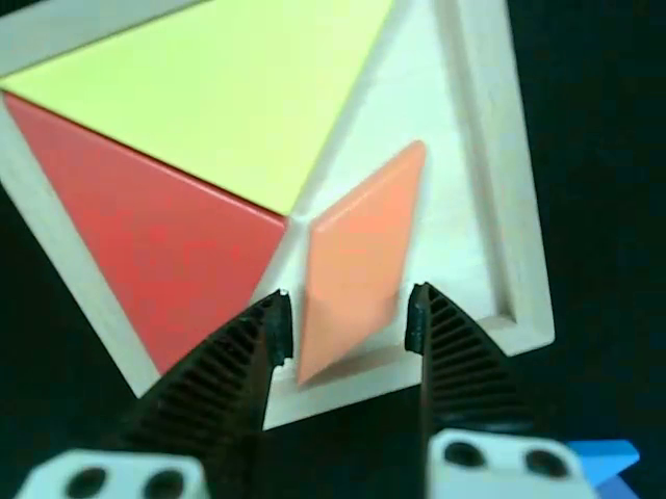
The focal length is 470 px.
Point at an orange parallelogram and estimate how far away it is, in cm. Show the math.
Location: (360, 251)
Opposite edges: (307, 252), (403, 271)
Size in the image = √((403 - 307)² + (271 - 252)²) = 98 px
Real size ≈ 2.9 cm
Depth = focal length × real size / size in the image = 470 × 2.9 / 98 = 13.9 cm
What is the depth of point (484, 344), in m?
0.103
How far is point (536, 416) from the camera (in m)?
0.084
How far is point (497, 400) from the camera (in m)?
0.088
